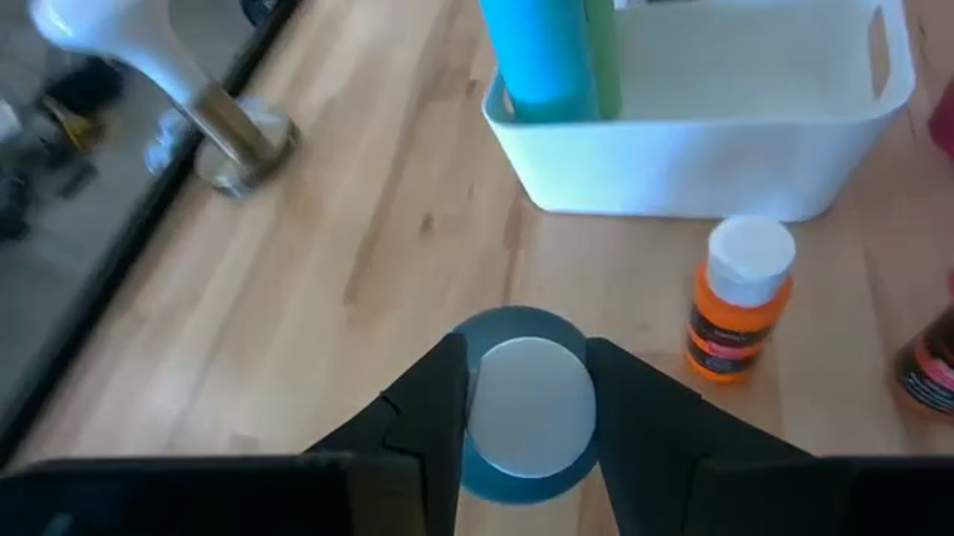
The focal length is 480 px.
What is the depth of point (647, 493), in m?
0.073
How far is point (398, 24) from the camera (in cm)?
50.4
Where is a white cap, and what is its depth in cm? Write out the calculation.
Pixel: (750, 240)
Edge pixels: (748, 307), (753, 216)
Apparent size = √((753 − 748)² + (307 − 216)²) = 91 px
Real size ≈ 3.2 cm
Distance = focal length × real size ÷ apparent size = 480 × 3.2 ÷ 91 = 16.9 cm
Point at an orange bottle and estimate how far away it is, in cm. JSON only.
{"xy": [743, 280], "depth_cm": 16.0}
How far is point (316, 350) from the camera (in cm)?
32.0
